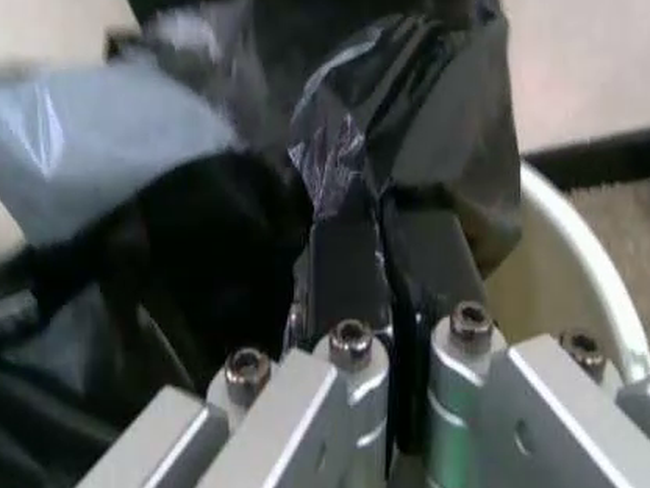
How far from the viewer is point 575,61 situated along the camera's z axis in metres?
0.477

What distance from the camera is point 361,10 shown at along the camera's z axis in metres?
0.438

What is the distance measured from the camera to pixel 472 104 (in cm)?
14.2

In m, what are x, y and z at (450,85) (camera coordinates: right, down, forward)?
(0.035, -0.033, 0.139)

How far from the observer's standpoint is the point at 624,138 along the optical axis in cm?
53.3

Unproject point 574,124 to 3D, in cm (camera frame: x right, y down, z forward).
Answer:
(25.9, -9.4, 52.4)

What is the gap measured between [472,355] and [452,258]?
24 millimetres

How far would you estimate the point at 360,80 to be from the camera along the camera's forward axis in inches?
5.46

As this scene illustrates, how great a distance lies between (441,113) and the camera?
13.9 cm

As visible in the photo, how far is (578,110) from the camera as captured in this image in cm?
51.2

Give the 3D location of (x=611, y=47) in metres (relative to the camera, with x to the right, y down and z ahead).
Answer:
(0.268, -0.137, 0.466)

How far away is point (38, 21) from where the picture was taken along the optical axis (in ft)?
1.592

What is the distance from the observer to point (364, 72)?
138mm

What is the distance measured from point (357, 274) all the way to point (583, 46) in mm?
454
